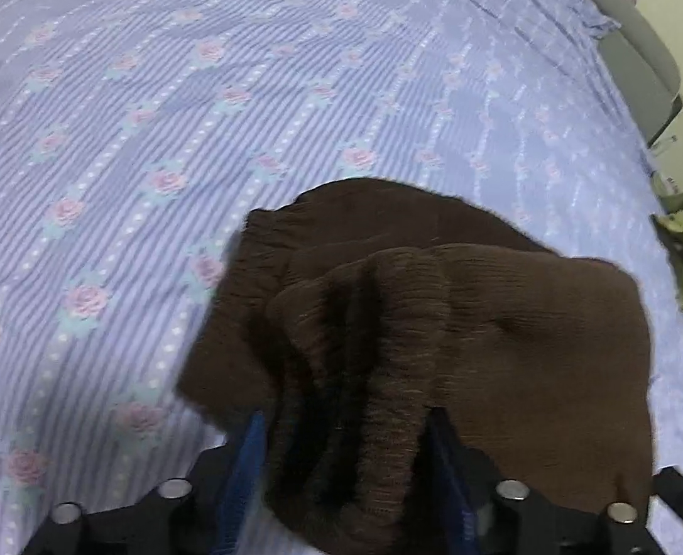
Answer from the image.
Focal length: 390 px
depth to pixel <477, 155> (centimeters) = 34.7
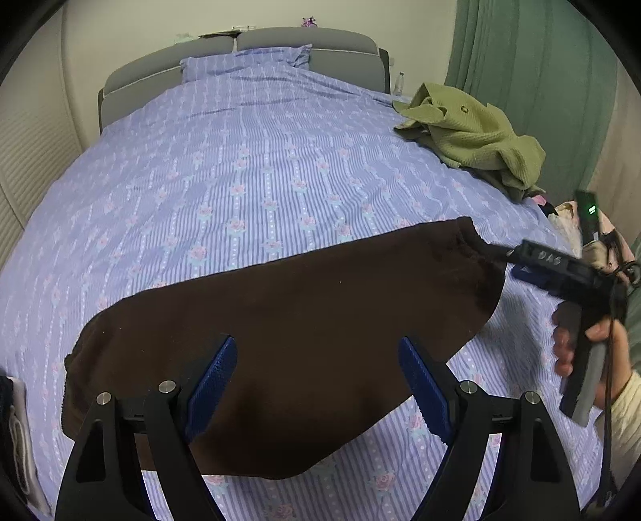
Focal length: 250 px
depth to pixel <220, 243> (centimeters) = 31.5
